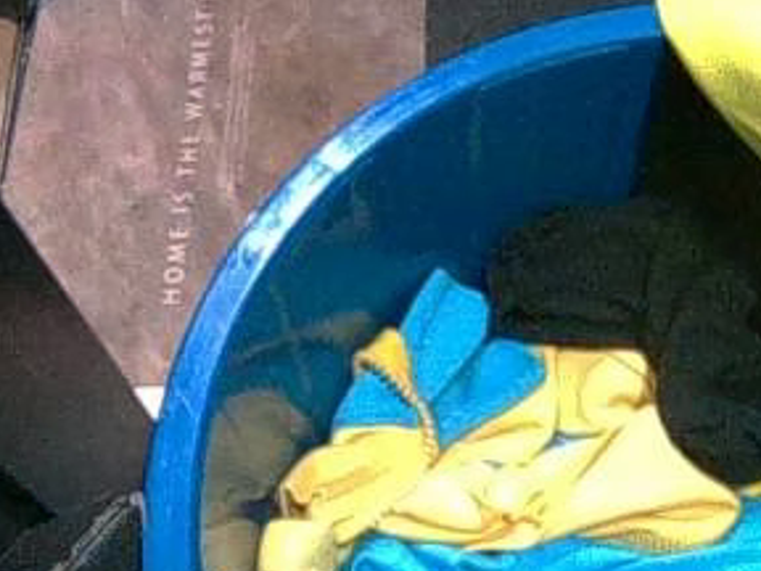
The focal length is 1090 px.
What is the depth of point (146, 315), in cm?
89.4
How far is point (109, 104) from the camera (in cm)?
97.6
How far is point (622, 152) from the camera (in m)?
0.36
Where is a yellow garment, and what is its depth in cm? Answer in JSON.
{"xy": [579, 461], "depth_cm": 35.7}
